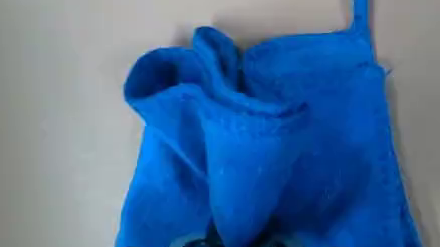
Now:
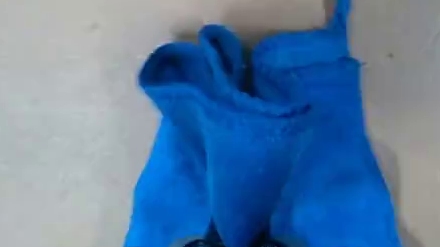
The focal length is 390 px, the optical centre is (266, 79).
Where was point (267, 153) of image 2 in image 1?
moved
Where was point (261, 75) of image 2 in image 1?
moved
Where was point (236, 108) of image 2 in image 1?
moved
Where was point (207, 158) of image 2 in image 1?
moved
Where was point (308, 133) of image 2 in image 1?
moved
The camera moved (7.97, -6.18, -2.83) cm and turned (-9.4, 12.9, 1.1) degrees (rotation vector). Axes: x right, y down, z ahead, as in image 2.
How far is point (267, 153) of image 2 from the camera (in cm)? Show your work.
In image 1: it moved, so can't triangulate
Estimated depth ≈ 13.5 cm
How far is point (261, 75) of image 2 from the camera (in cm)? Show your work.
In image 1: it moved, so can't triangulate
Estimated depth ≈ 15.3 cm
